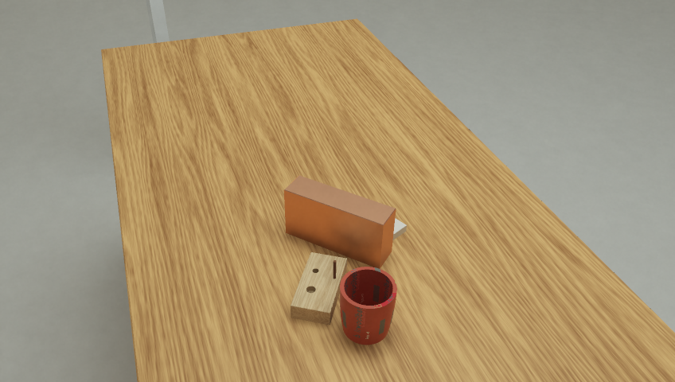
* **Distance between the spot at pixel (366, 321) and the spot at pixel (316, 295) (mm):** 93
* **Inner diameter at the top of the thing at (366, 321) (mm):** 60
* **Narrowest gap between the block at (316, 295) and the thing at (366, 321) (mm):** 12
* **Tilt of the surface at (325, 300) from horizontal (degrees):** 0
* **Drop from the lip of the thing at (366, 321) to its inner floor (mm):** 67
